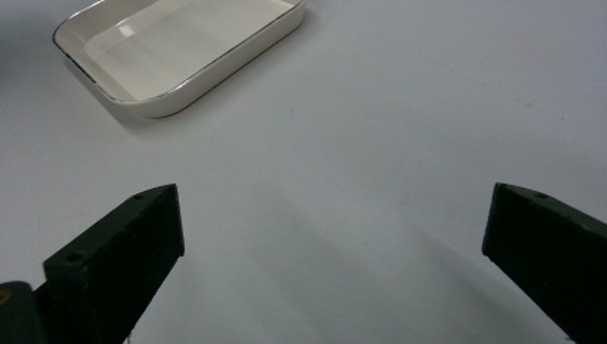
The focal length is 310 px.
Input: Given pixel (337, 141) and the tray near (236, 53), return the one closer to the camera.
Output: pixel (337, 141)
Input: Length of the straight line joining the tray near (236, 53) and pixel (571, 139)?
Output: 17 cm
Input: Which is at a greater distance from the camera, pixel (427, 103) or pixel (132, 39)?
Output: pixel (132, 39)
